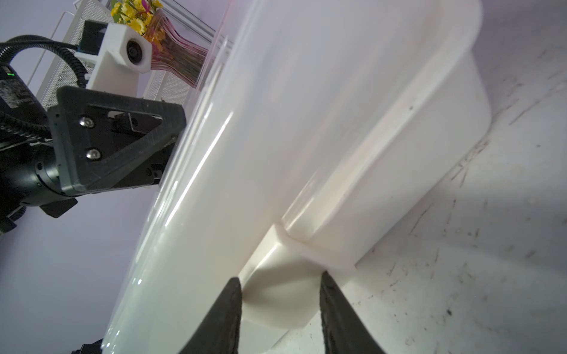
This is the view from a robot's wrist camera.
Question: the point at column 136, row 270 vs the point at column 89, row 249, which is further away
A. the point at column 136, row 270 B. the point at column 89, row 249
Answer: B.

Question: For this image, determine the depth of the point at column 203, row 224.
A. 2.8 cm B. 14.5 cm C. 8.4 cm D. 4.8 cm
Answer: C.

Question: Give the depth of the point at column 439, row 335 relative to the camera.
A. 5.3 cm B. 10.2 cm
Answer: B.

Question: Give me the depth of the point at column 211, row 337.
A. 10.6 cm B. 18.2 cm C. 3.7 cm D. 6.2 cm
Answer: D.

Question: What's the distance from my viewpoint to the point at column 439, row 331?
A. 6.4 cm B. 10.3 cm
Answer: B.

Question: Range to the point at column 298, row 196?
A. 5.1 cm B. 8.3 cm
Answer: B.

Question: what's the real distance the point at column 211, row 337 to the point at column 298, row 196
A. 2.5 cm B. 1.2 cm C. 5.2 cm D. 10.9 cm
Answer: C.

